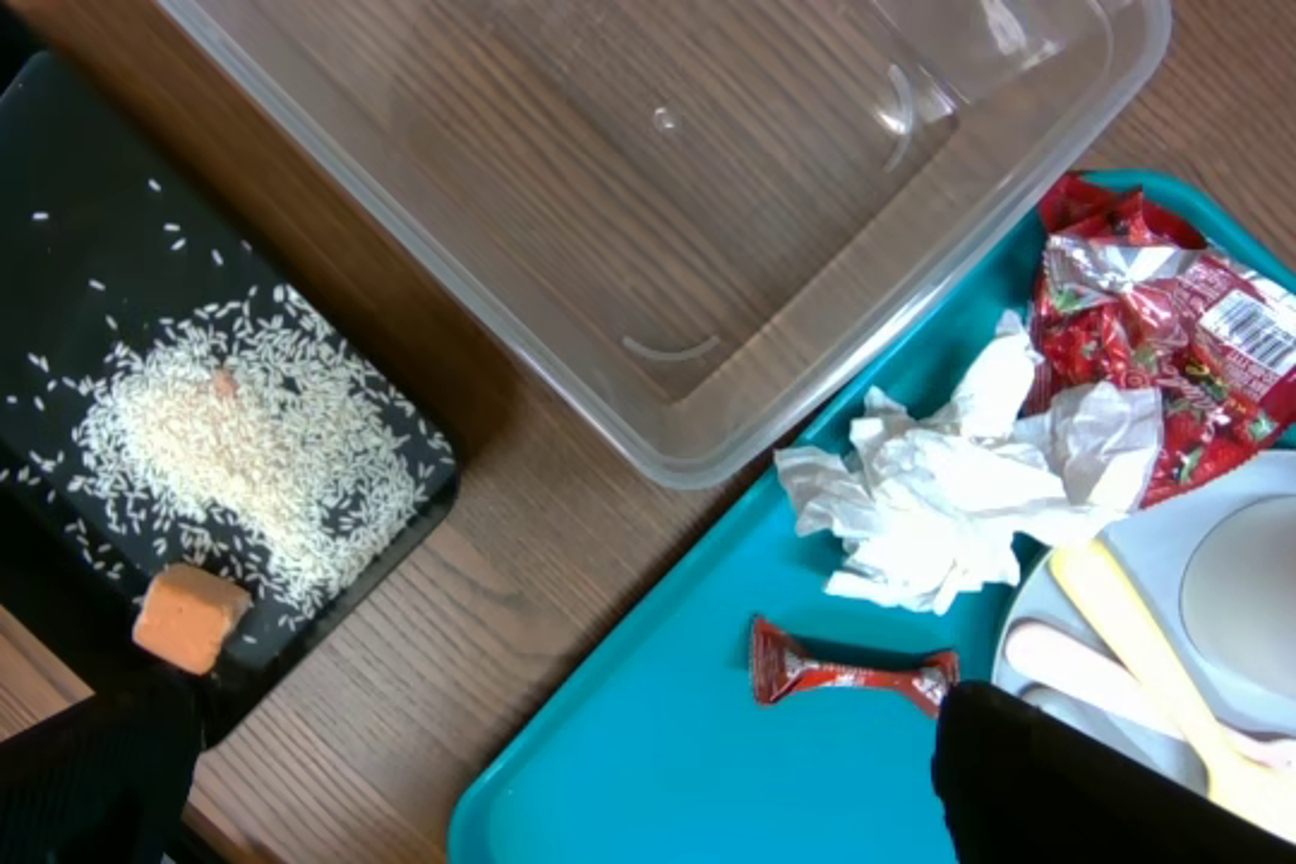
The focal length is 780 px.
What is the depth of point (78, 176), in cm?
32.7
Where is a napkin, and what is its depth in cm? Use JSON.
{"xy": [968, 476], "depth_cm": 26.8}
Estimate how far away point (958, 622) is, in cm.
32.1
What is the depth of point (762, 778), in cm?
34.0
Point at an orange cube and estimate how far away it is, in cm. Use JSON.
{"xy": [195, 603], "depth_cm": 32.9}
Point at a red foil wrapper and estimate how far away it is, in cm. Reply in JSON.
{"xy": [788, 673], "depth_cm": 30.6}
